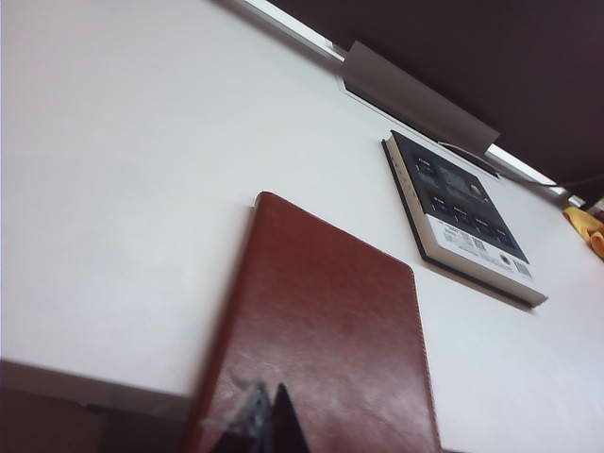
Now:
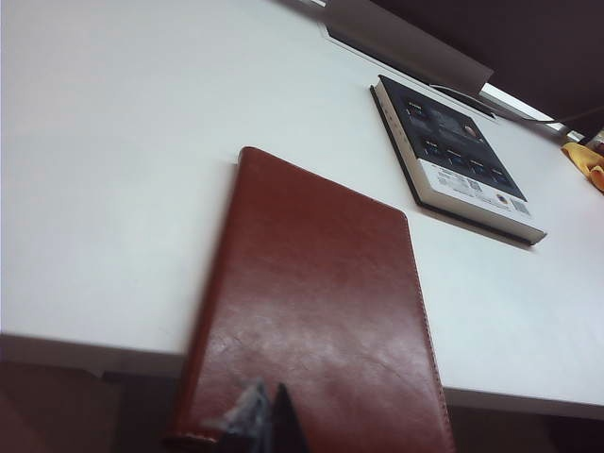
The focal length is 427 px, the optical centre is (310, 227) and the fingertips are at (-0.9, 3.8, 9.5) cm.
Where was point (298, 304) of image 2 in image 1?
[306, 353]
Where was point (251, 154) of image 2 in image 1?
[268, 199]
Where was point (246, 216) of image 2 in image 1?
[261, 261]
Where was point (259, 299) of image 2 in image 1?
[268, 346]
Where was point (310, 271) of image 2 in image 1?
[319, 320]
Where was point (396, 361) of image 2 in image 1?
[398, 420]
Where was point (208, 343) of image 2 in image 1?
[216, 388]
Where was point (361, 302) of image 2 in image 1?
[367, 356]
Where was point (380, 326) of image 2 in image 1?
[384, 382]
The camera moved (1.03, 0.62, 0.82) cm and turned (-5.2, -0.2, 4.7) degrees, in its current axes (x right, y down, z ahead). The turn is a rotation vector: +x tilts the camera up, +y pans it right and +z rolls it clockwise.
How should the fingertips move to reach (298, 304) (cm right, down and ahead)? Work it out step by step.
Match in image 1: (306, 353)
Lens distortion: small
With the camera's turn undone = (306, 353) rotated by (5.2, 0.2, -4.7) degrees = (316, 312)
Shift in x = 316 − 298 = 18 px
Pixels from centre = 316 − 310 = 6 px
Depth = (focal length × move right − pixels from centre × move ahead) / shift = (427 × 1.03 − 6 × 0.82) / 18 = (439.81 − 4.92) / 18 = 434.89 / 18 = 24.2 cm
Right of the camera = (x − centre x) × depth / focal length = (298 − 310) × 24.2 / 427 = -0.7 cm
Down from the camera = (y − centre y) × depth / focal length = (304 − 227) × 24.2 / 427 = 4.4 cm
Offset = (right, down, depth) − fingertips = (-0.7, 4.4, 24.2) − (-0.9, 3.8, 9.5) = (0.2, 0.6, 14.7) cm
Would the fingertips close on that exact spot? no
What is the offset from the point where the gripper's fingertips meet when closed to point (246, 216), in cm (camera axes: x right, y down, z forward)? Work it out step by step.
Match in image 1: (261, 261)
Lens distortion: small
With the camera's turn undone = (261, 261) rotated by (5.2, 0.2, -4.7) degrees = (264, 226)
Shift in x = 264 − 246 = 18 px
Pixels from centre = 264 − 310 = -46 px
Depth = (focal length × move right − pixels from centre × move ahead) / shift = (427 × 1.03 − (-46) × 0.82) / 18 = (439.81 − (-37.72)) / 18 = 477.53 / 18 = 26.5 cm
Right of the camera = (x − centre x) × depth / focal length = (246 − 310) × 26.5 / 427 = -4.0 cm
Down from the camera = (y − centre y) × depth / focal length = (216 − 227) × 26.5 / 427 = -0.7 cm
Offset = (right, down, depth) − fingertips = (-4.0, -0.7, 26.5) − (-0.9, 3.8, 9.5) = (-3.1, -4.5, 17.0) cm
Would the fingertips close on that exact spot? no
